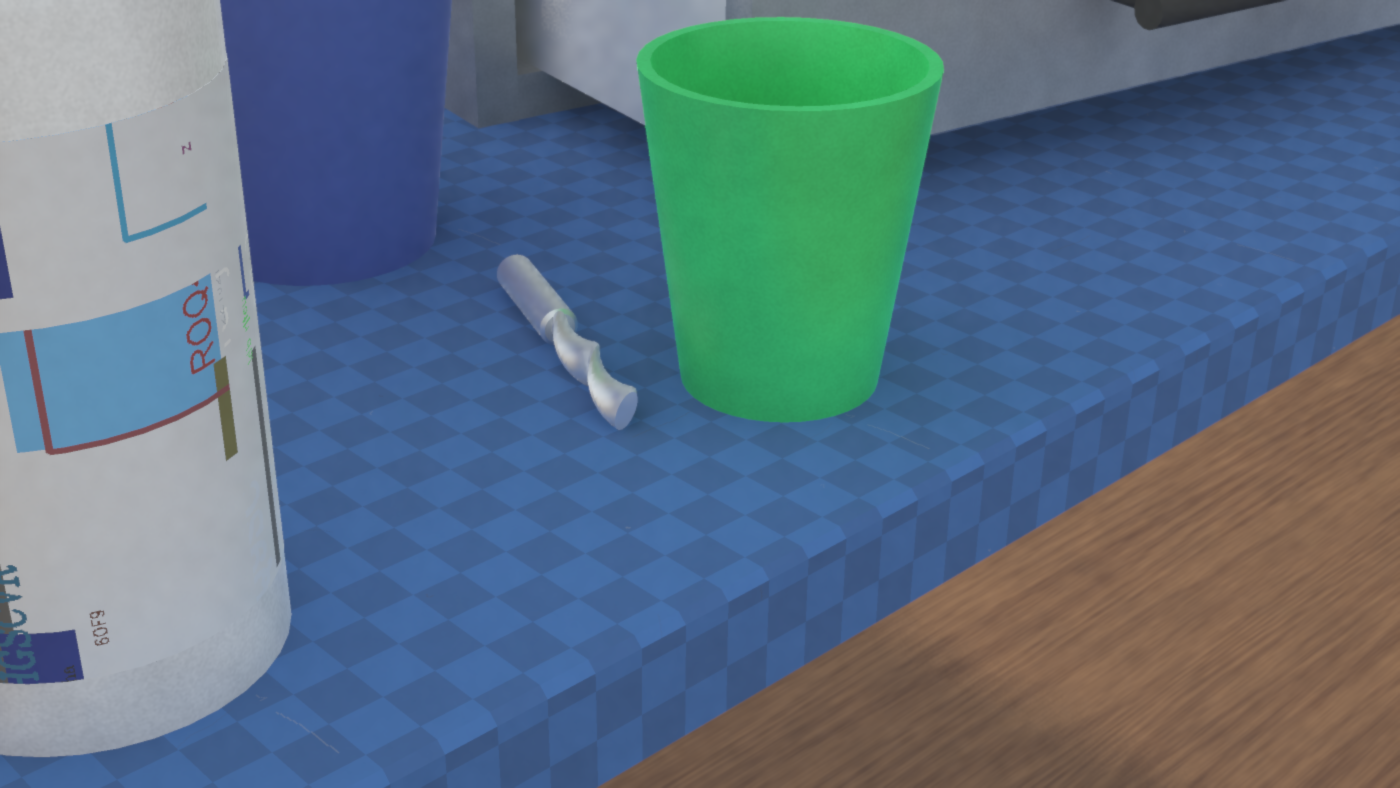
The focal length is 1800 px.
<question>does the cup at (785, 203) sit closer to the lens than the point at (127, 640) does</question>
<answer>no</answer>
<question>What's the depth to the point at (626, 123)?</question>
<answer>57.8 cm</answer>
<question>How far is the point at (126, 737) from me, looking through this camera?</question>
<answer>30.1 cm</answer>
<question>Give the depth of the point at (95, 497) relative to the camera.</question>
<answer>28.0 cm</answer>
